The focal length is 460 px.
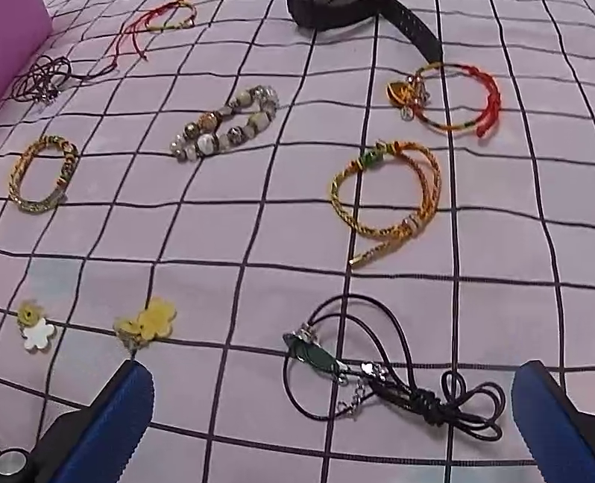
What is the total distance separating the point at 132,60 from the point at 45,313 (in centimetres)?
22.1

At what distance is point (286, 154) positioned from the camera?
248 millimetres

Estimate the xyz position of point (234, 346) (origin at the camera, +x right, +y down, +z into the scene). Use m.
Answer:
(-0.027, 0.045, 0.192)

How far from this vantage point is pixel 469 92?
0.261m

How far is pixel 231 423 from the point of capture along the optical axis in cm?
17.4

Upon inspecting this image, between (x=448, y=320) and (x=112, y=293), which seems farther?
(x=112, y=293)

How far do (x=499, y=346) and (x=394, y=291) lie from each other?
51mm

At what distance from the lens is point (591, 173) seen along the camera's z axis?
0.693 feet

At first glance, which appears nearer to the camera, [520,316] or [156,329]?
[520,316]

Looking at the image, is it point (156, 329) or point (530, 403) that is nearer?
point (530, 403)

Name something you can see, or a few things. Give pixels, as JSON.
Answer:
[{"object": "black cord necklace", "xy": [388, 384]}]

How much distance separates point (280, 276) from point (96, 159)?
16.2 centimetres

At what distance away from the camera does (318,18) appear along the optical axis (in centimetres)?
30.6

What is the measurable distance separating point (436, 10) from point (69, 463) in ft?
1.201

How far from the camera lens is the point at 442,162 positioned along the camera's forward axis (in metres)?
0.229

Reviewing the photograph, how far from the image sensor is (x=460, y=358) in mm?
173

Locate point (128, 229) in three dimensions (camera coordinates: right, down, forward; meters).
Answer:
(-0.094, -0.007, 0.242)

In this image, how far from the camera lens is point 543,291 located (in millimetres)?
181
